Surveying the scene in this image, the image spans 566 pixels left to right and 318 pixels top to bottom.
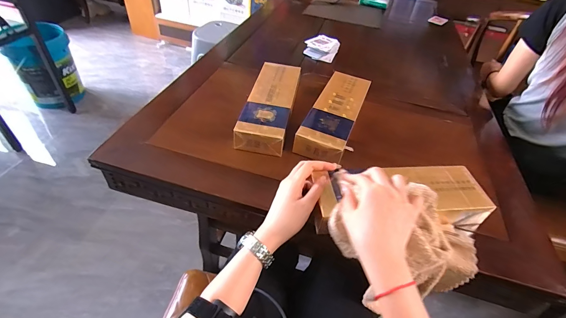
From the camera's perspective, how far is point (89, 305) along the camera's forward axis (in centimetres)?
99.1

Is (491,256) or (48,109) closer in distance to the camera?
(491,256)

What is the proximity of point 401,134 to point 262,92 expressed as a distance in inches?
11.86

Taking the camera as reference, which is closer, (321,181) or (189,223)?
(321,181)

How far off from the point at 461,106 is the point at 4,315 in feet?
5.07

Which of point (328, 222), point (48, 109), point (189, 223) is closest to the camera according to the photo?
point (328, 222)

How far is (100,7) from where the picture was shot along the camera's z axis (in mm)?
2319

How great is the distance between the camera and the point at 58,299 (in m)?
1.01

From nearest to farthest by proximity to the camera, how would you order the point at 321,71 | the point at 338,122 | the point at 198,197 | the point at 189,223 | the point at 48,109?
the point at 198,197 → the point at 338,122 → the point at 321,71 → the point at 189,223 → the point at 48,109

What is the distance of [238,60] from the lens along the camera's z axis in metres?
0.80

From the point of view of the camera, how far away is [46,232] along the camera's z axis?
118.1cm

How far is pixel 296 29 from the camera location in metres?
0.98

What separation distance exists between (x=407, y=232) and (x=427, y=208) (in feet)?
0.25

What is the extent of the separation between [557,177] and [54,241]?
1.75 metres

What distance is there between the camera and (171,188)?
51.2 cm

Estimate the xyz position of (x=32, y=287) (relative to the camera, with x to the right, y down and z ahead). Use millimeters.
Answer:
(-891, 457, 1046)

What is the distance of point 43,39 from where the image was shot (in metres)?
1.32

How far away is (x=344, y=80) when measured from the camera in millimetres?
669

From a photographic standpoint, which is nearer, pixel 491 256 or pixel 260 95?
pixel 491 256

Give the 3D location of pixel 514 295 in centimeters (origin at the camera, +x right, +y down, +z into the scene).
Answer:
(37.1, 21.9, 47.1)

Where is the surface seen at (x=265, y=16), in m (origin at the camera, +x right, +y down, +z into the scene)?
(-0.061, -0.504, 1.036)

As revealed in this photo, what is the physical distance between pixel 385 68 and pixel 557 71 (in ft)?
1.32

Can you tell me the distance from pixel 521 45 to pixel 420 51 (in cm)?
25.8
